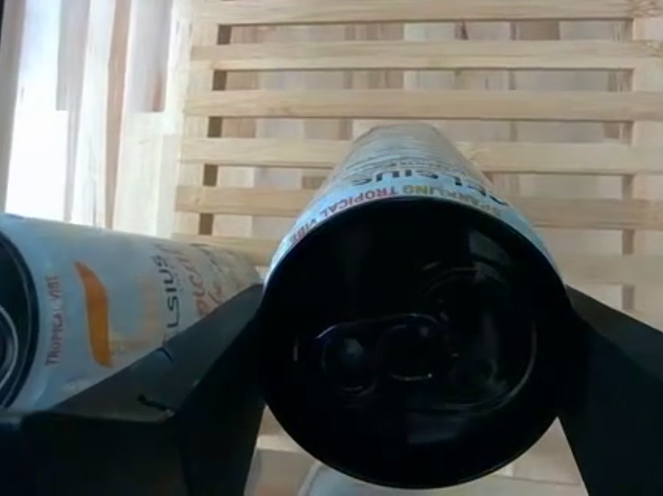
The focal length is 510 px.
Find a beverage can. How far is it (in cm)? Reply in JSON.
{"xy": [411, 302], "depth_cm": 8.7}
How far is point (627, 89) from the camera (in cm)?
25.4
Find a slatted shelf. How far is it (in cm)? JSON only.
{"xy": [434, 76], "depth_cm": 26.9}
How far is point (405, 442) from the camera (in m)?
0.089
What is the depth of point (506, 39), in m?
0.266
